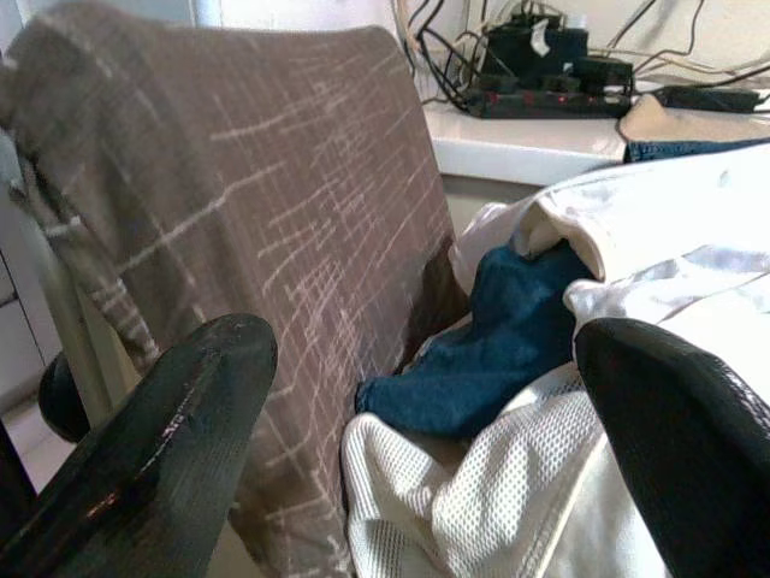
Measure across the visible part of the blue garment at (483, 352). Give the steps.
Actual size ≈ 13.9 cm
Edges: (410, 430), (575, 257)
Size in pixels = √((575 - 410)² + (430 - 257)²) = 239 px
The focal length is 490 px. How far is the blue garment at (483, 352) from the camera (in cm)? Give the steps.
Distance from the camera = focal length · actual size / size in pixels = 490 · 13.9 / 239 = 28.5 cm
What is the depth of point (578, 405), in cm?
21.3
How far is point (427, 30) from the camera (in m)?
0.650
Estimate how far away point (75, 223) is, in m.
0.190
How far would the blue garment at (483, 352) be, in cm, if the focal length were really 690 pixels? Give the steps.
Distance from the camera = focal length · actual size / size in pixels = 690 · 13.9 / 239 = 40.1 cm
